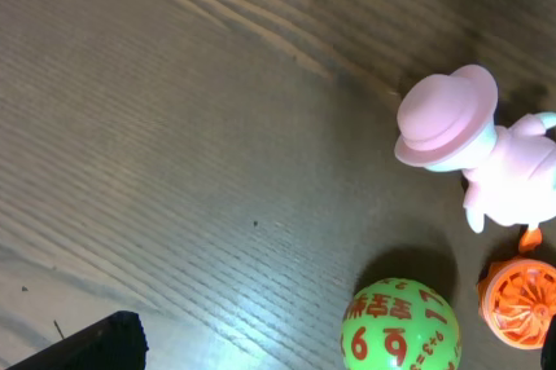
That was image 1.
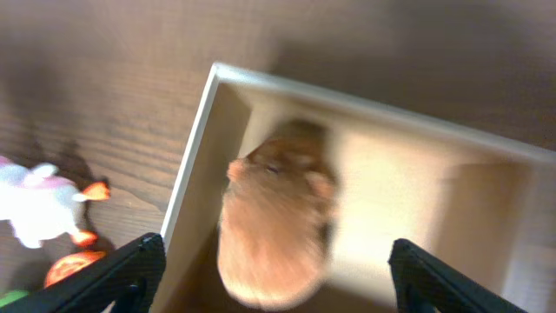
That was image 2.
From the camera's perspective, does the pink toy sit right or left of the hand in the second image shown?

left

